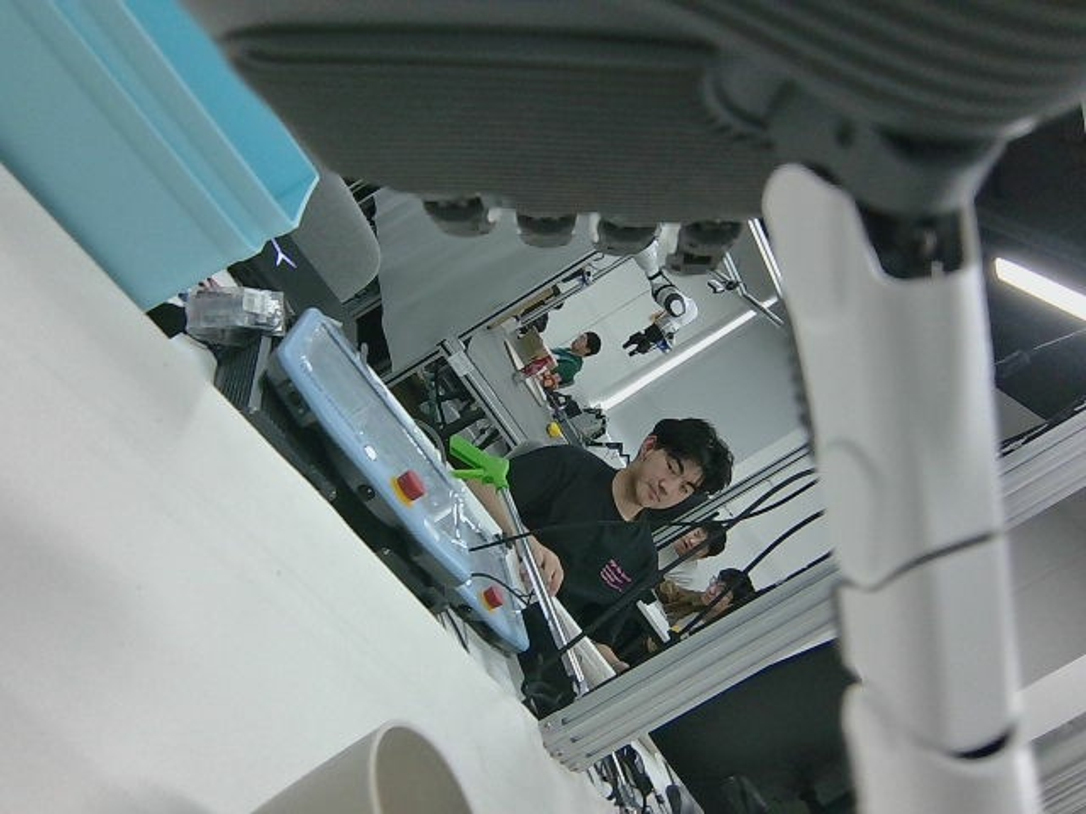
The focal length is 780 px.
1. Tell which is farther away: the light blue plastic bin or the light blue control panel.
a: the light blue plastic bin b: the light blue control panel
b
